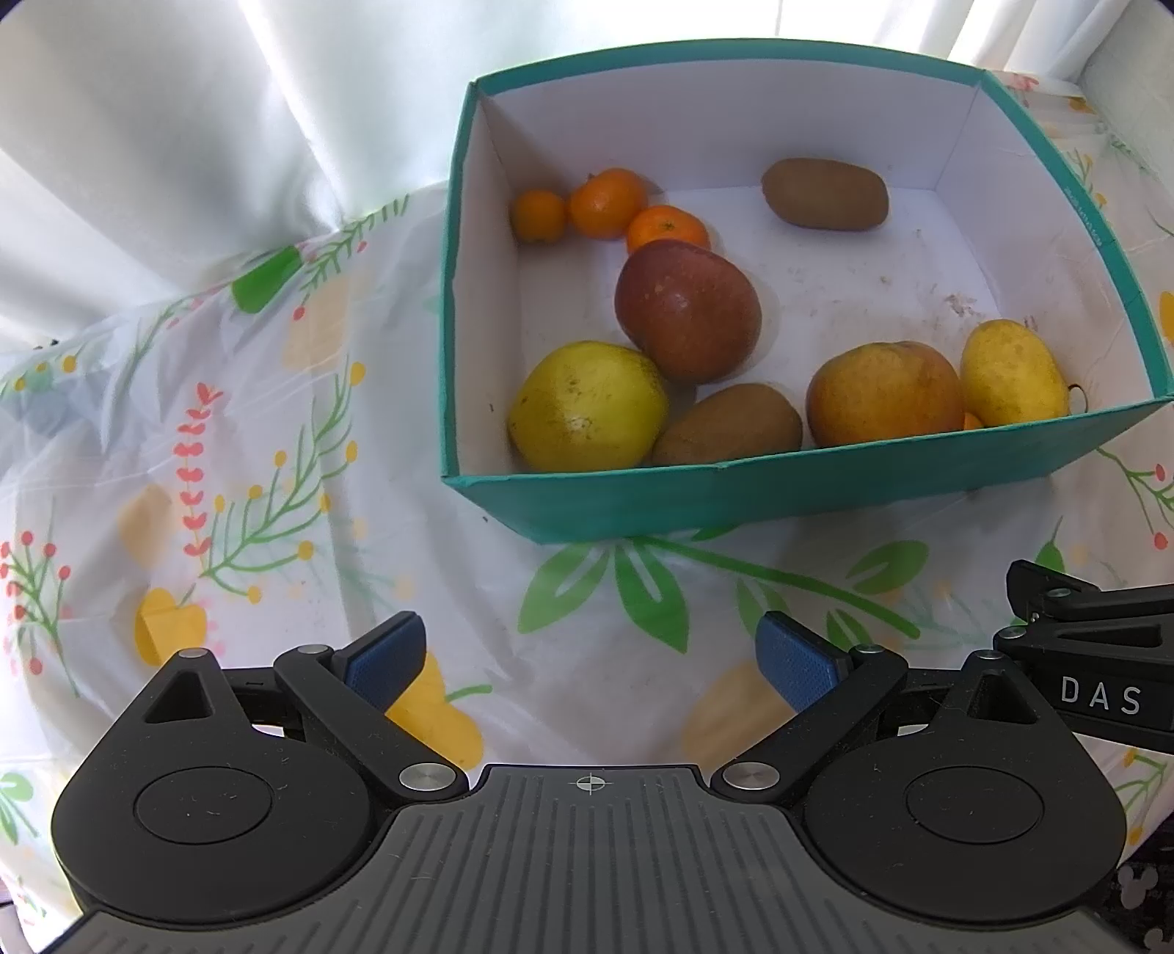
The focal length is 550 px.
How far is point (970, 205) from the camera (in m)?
0.242
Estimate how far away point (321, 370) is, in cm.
30.0
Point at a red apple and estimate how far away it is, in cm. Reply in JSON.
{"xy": [687, 309], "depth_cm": 20.9}
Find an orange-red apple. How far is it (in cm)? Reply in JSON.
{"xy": [885, 393], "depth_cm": 17.9}
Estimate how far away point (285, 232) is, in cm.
31.1
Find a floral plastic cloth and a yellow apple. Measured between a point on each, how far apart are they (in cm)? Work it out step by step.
Floral plastic cloth: at (256, 478), depth ≈ 28.9 cm
Yellow apple: at (588, 408), depth ≈ 20.8 cm
Offset in the image plane ≈ 20.2 cm
Depth offset = 28.9 − 20.8 = 8.1 cm
Total distance = √(offset in the image plane² + depth offset²) = √(20.2² + 8.1²) = 21.8 cm
